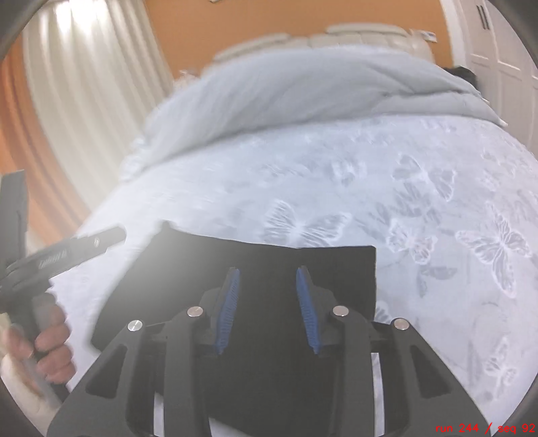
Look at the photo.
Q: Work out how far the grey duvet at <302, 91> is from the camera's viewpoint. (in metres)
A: 0.532
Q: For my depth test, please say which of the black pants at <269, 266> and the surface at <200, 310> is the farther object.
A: black pants at <269, 266>
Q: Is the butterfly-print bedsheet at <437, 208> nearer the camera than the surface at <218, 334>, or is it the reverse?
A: surface at <218, 334>
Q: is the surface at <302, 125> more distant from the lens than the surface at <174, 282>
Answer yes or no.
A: yes
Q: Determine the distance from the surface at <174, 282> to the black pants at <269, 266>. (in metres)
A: 0.136
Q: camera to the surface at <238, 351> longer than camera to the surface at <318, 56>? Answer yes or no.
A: no
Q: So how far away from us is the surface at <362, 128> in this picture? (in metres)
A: 0.488
